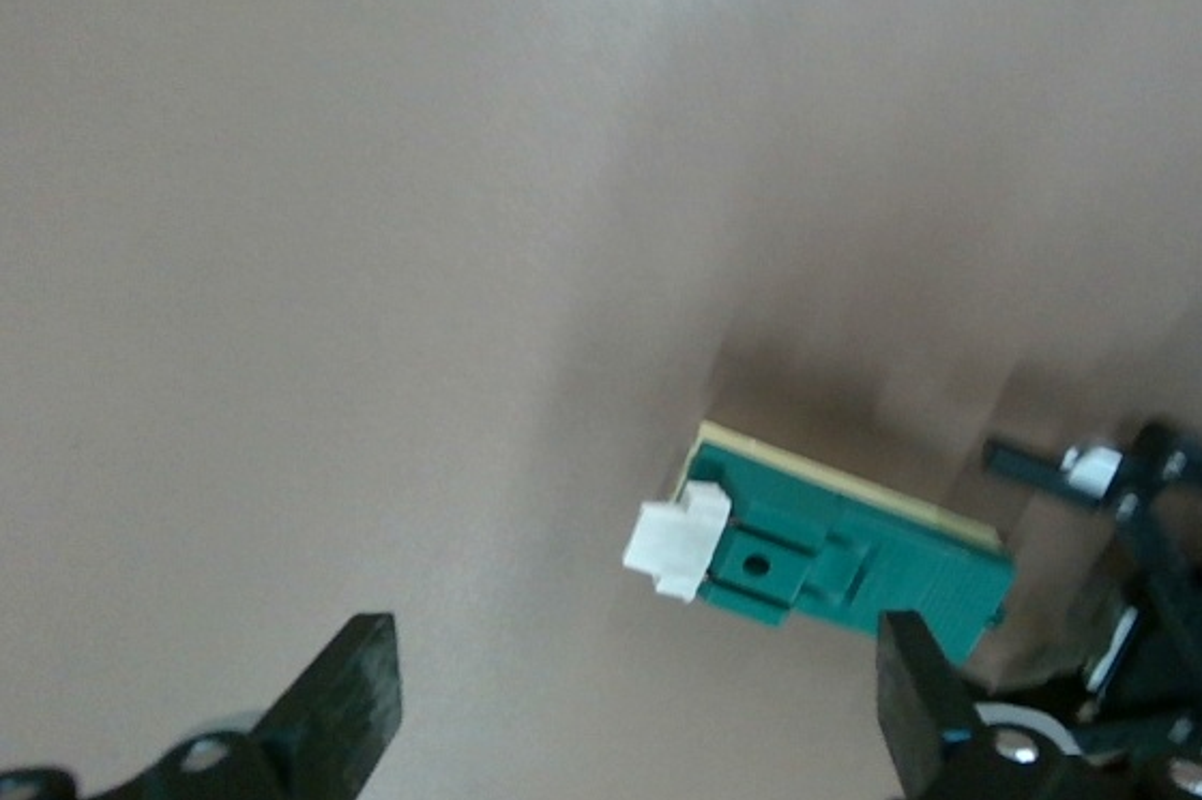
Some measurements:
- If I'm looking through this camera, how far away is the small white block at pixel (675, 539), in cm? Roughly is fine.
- 26 cm
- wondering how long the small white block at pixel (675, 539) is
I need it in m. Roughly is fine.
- 0.04 m
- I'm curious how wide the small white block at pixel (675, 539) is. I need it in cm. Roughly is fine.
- 3 cm
